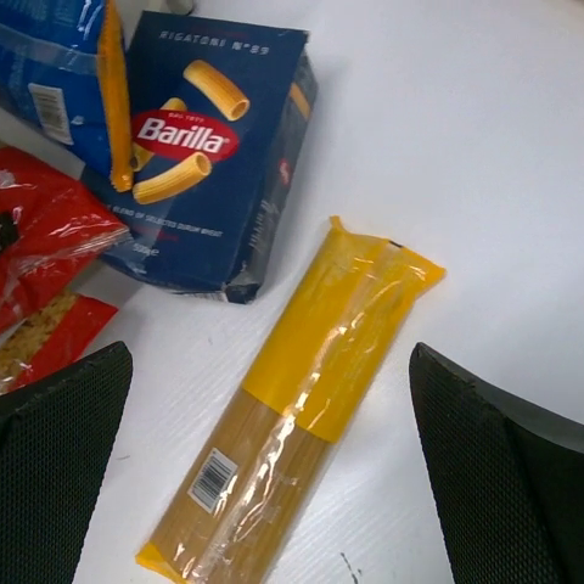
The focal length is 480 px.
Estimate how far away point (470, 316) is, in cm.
34.4
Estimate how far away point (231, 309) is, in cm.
38.5
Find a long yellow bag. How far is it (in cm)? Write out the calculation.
Location: (228, 522)
Opposite edges: (240, 387), (336, 442)
Span in the image = sqrt((336 - 240)**2 + (442 - 387)**2) = 111 px
Physical span ~ 7.8 cm
Depth = focal length * physical span / span in the image = 480 * 7.8 / 111 = 33.7 cm
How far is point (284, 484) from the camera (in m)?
0.33
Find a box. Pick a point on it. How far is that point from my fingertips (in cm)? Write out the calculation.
Where the fingertips would meet: at (266, 350), depth ~ 14.9 cm
Box: at (222, 91), depth ~ 34.2 cm
Ahead = object depth - fingertip depth = 34.2 - 14.9 = 19.3 cm
Right of the fingertips ~ -4.0 cm
Down from the fingertips ~ -16.4 cm
Total distance = sqrt(ahead**2 + right**2 + down**2) = sqrt(19.3**2 + (-4.0)**2 + (-16.4)**2) = 25.6 cm
